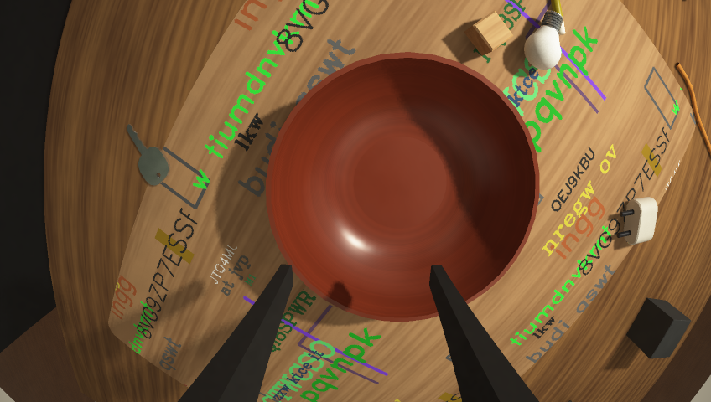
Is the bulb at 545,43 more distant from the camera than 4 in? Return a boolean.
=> true
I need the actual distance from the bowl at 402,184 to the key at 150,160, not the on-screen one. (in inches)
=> 7.3
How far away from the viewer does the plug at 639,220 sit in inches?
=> 7.8
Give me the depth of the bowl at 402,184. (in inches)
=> 8.3
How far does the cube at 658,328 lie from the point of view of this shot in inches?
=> 8.3
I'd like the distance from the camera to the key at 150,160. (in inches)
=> 8.3
